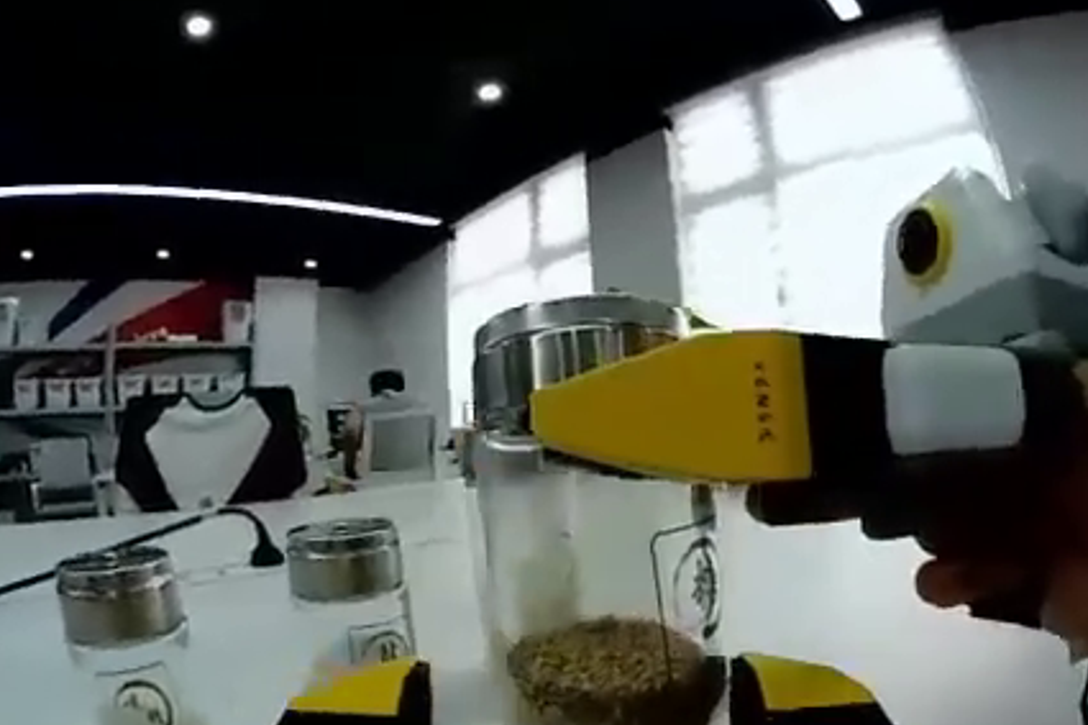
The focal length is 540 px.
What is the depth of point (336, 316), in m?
5.153
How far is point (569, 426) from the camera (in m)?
0.093
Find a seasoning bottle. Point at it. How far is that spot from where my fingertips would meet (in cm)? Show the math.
Where the fingertips would meet: pixel (574, 635), depth ≈ 12.4 cm
Seasoning bottle: pixel (600, 559), depth ≈ 10.6 cm
Ahead = object depth − fingertip depth = 10.6 − 12.4 = -1.8 cm
Right of the fingertips ≈ 0.6 cm
Down from the fingertips ≈ -2.4 cm
Distance = √(ahead² + right² + down²) = √((-1.8)² + 0.6² + (-2.4)²) = 3.1 cm
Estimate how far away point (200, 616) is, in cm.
30.0
